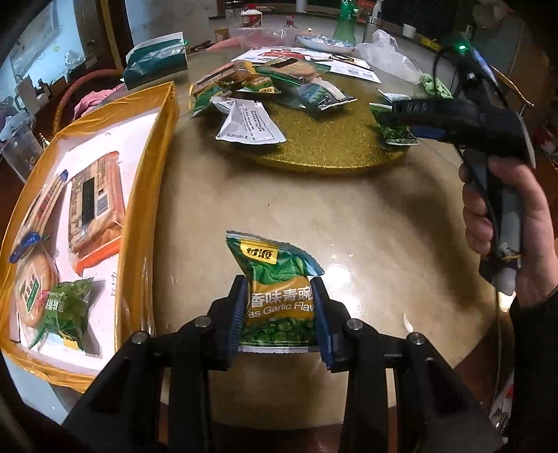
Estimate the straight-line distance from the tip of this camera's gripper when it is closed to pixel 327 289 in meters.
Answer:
0.047

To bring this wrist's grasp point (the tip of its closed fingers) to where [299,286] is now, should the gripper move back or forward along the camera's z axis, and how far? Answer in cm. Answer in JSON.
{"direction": "back", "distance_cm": 2.4}

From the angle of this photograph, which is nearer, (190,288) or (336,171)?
(190,288)

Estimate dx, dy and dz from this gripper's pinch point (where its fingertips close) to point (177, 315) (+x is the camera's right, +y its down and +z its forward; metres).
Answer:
(-0.075, 0.030, 0.011)

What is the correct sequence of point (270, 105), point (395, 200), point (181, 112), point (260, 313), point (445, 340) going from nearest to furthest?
point (260, 313), point (445, 340), point (395, 200), point (270, 105), point (181, 112)

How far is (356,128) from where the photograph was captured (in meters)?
0.231

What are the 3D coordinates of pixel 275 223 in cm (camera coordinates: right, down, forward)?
(-0.1, -0.6, 18.3)

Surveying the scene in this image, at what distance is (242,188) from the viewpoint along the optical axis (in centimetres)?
20.1

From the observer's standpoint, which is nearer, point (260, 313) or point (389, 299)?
point (260, 313)

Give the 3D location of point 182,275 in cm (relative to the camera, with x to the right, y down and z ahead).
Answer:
(-7.5, 3.6, 15.7)

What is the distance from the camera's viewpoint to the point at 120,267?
0.275 feet

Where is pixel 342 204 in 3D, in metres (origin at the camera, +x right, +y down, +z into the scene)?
(0.062, -0.024, 0.194)

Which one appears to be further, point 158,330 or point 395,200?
point 395,200

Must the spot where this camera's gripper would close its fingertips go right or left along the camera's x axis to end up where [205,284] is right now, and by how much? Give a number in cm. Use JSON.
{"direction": "left", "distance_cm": 5.4}

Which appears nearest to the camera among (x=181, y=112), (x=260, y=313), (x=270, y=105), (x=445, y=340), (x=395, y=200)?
(x=260, y=313)

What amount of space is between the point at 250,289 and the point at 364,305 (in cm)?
9.6

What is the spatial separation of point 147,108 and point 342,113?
0.262m

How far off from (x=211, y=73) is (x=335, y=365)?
0.347 metres

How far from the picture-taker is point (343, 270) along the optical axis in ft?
0.533

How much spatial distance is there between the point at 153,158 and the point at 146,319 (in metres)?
0.118

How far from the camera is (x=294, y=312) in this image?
10.4 cm

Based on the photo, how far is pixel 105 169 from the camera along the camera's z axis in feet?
0.480

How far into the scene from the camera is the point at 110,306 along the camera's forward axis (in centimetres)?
10.4

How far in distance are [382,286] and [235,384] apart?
134 mm

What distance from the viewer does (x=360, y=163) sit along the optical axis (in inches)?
7.85

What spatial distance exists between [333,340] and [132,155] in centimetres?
24.0

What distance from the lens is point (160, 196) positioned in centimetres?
19.7
